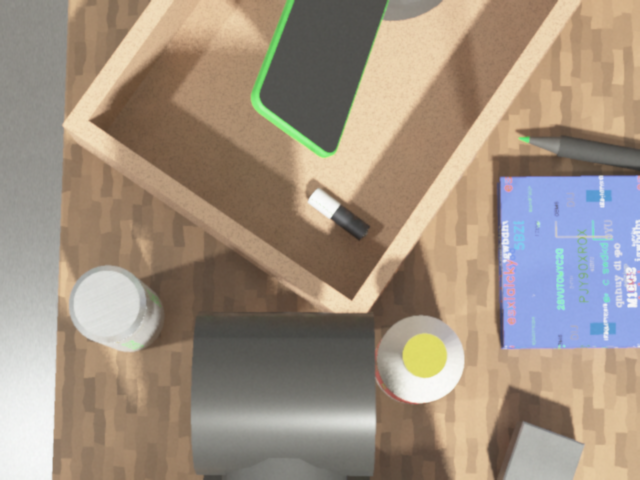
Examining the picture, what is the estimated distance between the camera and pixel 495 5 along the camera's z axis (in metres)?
1.222

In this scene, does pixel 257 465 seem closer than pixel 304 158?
Yes

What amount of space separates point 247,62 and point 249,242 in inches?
6.55

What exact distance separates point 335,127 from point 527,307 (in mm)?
206

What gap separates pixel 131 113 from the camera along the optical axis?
121.1 centimetres

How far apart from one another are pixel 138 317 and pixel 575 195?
1.147 feet

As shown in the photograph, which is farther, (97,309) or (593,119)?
(593,119)

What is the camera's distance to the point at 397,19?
1.216 m

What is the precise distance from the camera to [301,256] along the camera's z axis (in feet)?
3.930

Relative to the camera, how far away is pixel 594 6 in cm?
122.5

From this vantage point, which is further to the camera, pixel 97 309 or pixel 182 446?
pixel 182 446

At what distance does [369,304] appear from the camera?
1121 mm

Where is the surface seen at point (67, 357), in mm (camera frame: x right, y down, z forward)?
(-193, 90, 1192)

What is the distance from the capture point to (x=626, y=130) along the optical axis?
1.213m

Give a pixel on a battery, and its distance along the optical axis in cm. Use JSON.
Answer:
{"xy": [339, 214], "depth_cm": 118.7}

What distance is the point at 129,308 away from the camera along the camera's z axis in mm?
1062

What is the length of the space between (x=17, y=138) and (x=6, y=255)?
6.23 inches

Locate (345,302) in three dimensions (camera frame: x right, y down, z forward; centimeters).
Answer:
(1.8, 4.5, 112.2)
